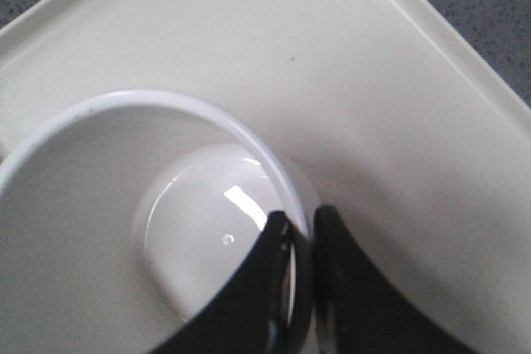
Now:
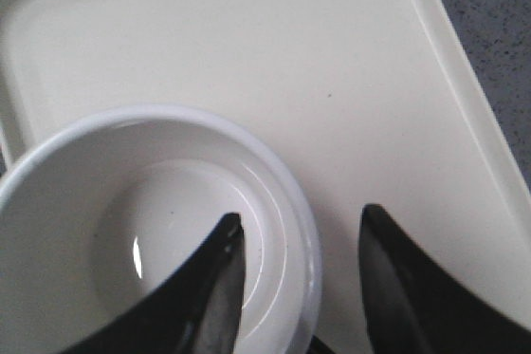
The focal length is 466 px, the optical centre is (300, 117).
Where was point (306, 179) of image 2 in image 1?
[297, 142]
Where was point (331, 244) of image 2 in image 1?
[339, 190]
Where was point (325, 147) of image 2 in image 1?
[304, 107]
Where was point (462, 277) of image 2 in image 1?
[467, 176]
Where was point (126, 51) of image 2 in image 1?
[92, 89]
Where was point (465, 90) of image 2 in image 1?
[412, 7]
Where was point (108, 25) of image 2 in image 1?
[66, 71]
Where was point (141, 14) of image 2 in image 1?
[92, 50]
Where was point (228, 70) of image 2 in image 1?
[190, 71]
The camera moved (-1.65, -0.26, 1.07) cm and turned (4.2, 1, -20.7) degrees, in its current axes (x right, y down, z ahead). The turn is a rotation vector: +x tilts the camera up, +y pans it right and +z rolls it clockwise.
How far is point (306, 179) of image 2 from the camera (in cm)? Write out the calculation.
Same point in image 1: (297, 142)
Lens distortion: small
With the camera's turn undone = (297, 142) rotated by (-4.2, -1, 20.7) degrees = (274, 172)
Disparity in x = 274 − 306 = -32 px
Pixels from centre = 274 − 300 = -26 px
Depth = (focal length × move right − pixels from centre × move ahead) / disparity = (466 × (-1.65) − (-26) × 1.07) / (-32) = (-768.9 − (-27.82)) / (-32) = -741.08 / (-32) = 23.2 cm
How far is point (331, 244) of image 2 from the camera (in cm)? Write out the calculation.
Same point in image 1: (339, 190)
Lens distortion: small
With the camera's turn undone = (339, 190) rotated by (-4.2, -1, 20.7) degrees = (297, 232)
Disparity in x = 297 − 331 = -34 px
Pixels from centre = 297 − 300 = -3 px
Depth = (focal length × move right − pixels from centre × move ahead) / disparity = (466 × (-1.65) − (-3) × 1.07) / (-34) = (-768.9 − (-3.21)) / (-34) = -765.69 / (-34) = 22.5 cm
